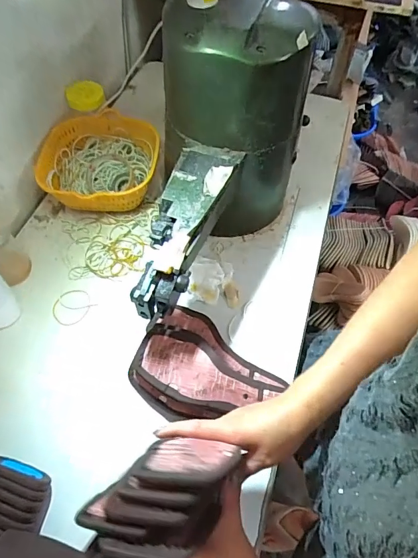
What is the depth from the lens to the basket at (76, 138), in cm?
73.3
